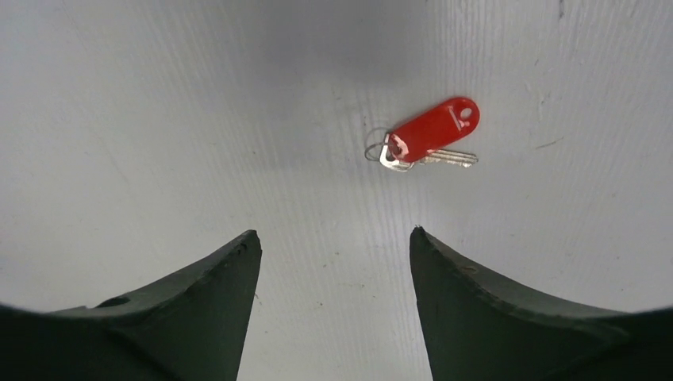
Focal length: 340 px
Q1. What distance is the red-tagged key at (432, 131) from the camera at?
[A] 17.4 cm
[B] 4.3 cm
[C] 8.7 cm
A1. [A]

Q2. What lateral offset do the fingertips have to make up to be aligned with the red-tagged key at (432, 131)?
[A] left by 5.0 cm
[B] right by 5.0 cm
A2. [B]

